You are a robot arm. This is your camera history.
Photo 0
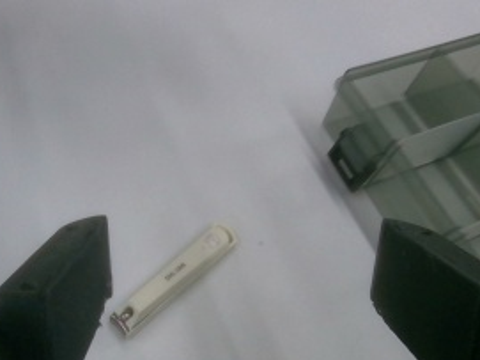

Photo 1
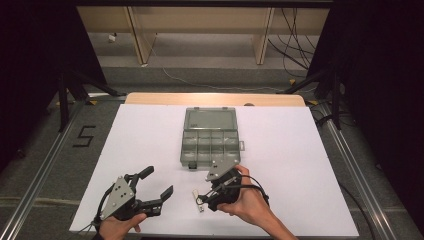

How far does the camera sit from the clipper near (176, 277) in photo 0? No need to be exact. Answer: 17 centimetres
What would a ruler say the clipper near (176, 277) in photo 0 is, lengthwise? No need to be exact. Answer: 7 centimetres
